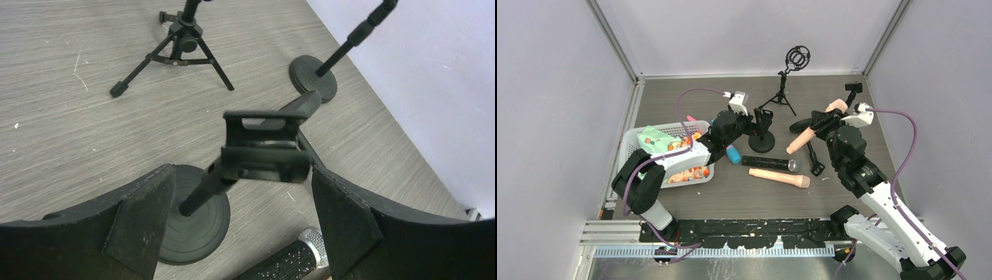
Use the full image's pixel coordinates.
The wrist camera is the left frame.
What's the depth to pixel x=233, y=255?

From the viewpoint of this photo, pixel x=233, y=255 is 29.9 centimeters away.

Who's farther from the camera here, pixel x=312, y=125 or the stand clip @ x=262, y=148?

Between the stand clip @ x=262, y=148 and pixel x=312, y=125, the one that lies farther from the camera is pixel x=312, y=125.

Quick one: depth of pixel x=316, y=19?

The camera is separated from pixel x=316, y=19 by 62.5 centimeters.

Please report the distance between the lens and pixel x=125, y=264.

Looking through the camera, pixel x=125, y=264 is about 8.9 centimeters away.

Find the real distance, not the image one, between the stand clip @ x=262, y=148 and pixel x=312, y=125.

From the stand clip @ x=262, y=148 to pixel x=312, y=125 it is 33.5 centimeters.

